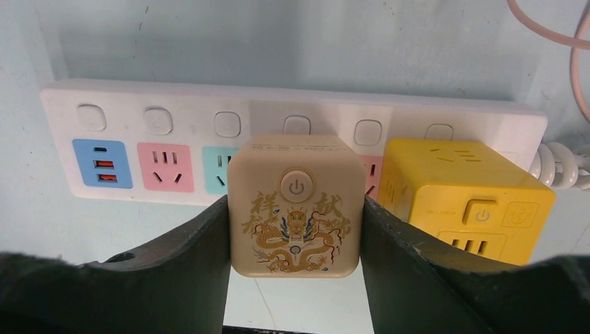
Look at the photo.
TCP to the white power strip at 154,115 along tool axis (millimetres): 55
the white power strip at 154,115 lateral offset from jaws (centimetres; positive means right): -8.4
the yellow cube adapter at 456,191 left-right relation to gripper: right
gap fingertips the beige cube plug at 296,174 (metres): 0.037
